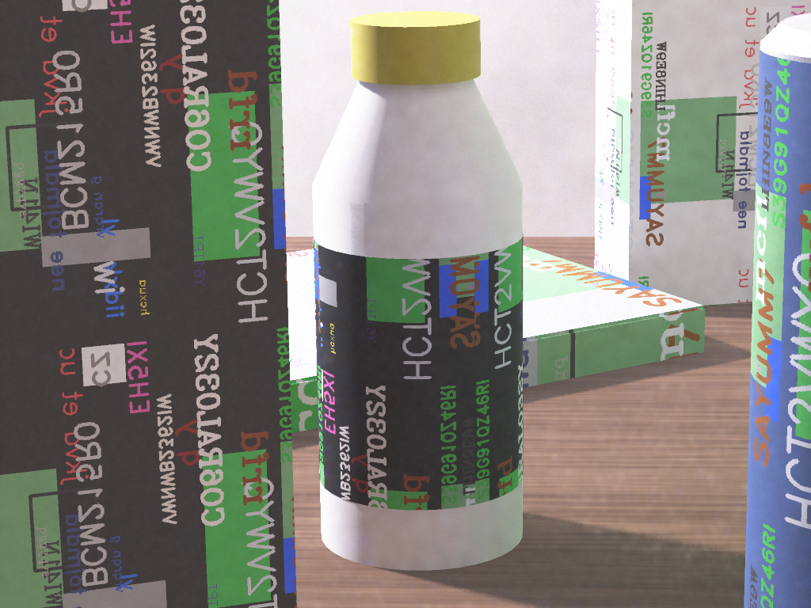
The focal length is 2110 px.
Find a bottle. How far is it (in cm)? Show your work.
Position in the image: (419, 305)
Opposite edges: (417, 11), (417, 570)
Size in the image = 570 - 11 = 559 px
True size ≈ 13.0 cm
Depth = focal length · true size / size in the image = 2110 · 13.0 / 559 = 49.1 cm
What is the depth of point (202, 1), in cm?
33.1
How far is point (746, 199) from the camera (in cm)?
71.5
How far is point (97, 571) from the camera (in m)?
0.348
